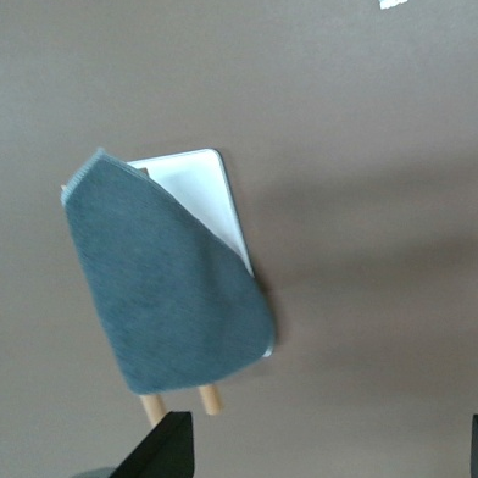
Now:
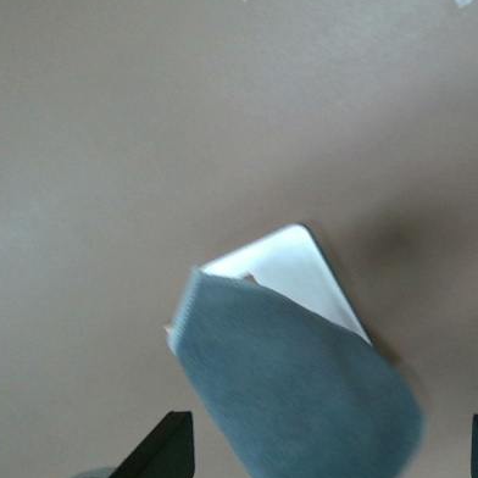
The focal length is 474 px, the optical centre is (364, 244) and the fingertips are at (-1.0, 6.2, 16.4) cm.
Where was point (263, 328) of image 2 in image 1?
[142, 212]
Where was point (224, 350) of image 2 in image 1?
[104, 218]
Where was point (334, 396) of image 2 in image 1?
[189, 287]
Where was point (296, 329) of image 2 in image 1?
[172, 224]
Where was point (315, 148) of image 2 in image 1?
[241, 90]
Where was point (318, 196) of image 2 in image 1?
[236, 132]
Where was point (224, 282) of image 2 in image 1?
[118, 164]
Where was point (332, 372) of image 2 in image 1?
[193, 268]
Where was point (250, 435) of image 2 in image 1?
[108, 292]
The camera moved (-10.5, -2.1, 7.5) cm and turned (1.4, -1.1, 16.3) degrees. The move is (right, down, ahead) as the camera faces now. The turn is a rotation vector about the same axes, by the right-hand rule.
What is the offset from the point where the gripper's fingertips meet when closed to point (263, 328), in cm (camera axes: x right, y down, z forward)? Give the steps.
In image 1: (142, 212)
Lens distortion: small
Without the rotation = (142, 212) rotated by (-1.4, 1.1, -16.3) degrees = (154, 285)
Shift in x = 154 - 263 = -109 px
Pixels from centre = 154 - 364 = -210 px
Depth = (focal length * move right - pixels from centre * move ahead) / shift = (474 * (-10.5) - (-210) * 7.5) / (-109) = (-4977 - (-1575)) / (-109) = -3402 / (-109) = 31.2 cm
Right of the camera = (x - centre x) * depth / focal length = (263 - 364) * 31.2 / 474 = -6.6 cm
Down from the camera = (y - centre y) * depth / focal length = (328 - 244) * 31.2 / 474 = 5.5 cm
Offset = (right, down, depth) - fingertips = (-6.6, 5.5, 31.2) - (-1.0, 6.2, 16.4) = (-5.6, -0.7, 14.8) cm
Between the fingers? no
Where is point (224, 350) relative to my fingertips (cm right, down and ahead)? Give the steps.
In image 1: (104, 218)
Lens distortion: small
Without the rotation = (104, 218) rotated by (-1.4, 1.1, -16.3) degrees = (120, 302)
Shift in x = 120 - 224 = -104 px
Pixels from centre = 120 - 364 = -244 px
Depth = (focal length * move right - pixels from centre * move ahead) / shift = (474 * (-10.5) - (-244) * 7.5) / (-104) = (-4977 - (-1830)) / (-104) = -3147 / (-104) = 30.3 cm
Right of the camera = (x - centre x) * depth / focal length = (224 - 364) * 30.3 / 474 = -8.9 cm
Down from the camera = (y - centre y) * depth / focal length = (350 - 244) * 30.3 / 474 = 6.8 cm
Offset = (right, down, depth) - fingertips = (-8.9, 6.8, 30.3) - (-1.0, 6.2, 16.4) = (-7.9, 0.6, 13.9) cm
Between the fingers? no
